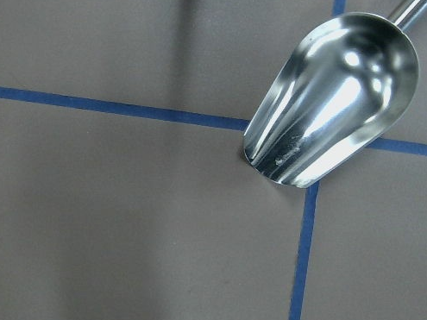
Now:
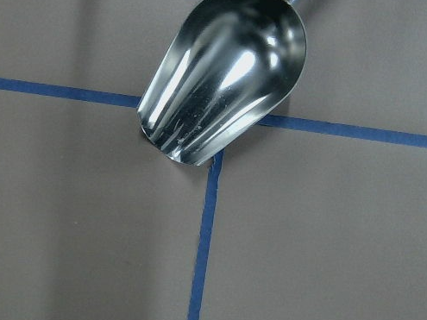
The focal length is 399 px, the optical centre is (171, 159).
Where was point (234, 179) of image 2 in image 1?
[331, 199]
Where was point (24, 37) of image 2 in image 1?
[120, 59]
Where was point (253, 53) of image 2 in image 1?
[358, 81]
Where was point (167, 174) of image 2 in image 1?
[265, 194]
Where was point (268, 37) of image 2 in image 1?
[374, 65]
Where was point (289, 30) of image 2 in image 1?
[397, 58]
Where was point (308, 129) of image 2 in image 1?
[403, 151]
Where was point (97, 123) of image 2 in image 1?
[195, 145]
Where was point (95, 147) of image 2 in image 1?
[192, 169]
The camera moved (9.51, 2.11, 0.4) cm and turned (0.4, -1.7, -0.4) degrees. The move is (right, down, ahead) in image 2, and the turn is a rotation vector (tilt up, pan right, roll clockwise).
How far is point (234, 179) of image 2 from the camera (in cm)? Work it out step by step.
In image 1: (331, 199)
Lens distortion: small
Without the rotation = (331, 199) rotated by (-0.4, 1.7, 0.4) degrees = (345, 204)
Parallax in x = 345 - 234 = 111 px
Pixels from centre = 345 - 171 = 174 px
Depth = (focal length * move right - pixels from centre * move ahead) / parallax = (399 * 9.51 - 174 * 0.4) / 111 = (3794.49 - 69.6) / 111 = 3724.89 / 111 = 33.6 cm
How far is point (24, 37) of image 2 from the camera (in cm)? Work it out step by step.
In image 1: (120, 59)
Lens distortion: small
Without the rotation = (120, 59) rotated by (-0.4, 1.7, 0.4) degrees = (133, 62)
Parallax in x = 133 - 24 = 109 px
Pixels from centre = 133 - 171 = -38 px
Depth = (focal length * move right - pixels from centre * move ahead) / parallax = (399 * 9.51 - (-38) * 0.4) / 109 = (3794.49 - (-15.2)) / 109 = 3809.69 / 109 = 35.0 cm
